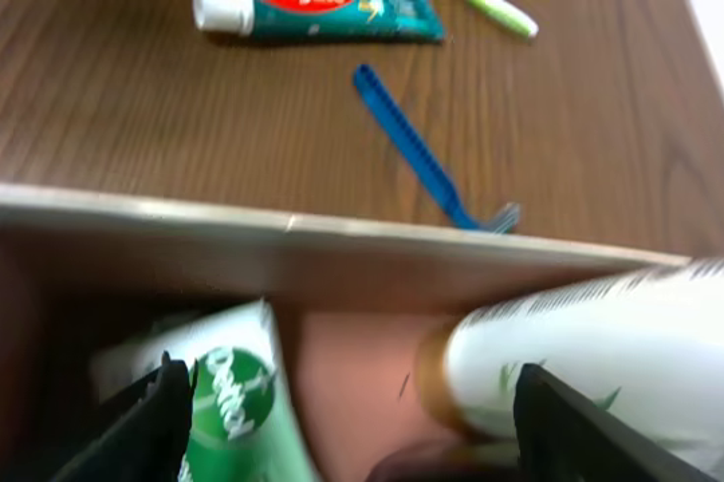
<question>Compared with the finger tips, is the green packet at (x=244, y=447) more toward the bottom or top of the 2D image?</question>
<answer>bottom</answer>
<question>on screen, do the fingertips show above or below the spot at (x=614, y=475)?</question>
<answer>above</answer>
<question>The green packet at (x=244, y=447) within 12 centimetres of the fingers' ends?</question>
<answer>yes</answer>
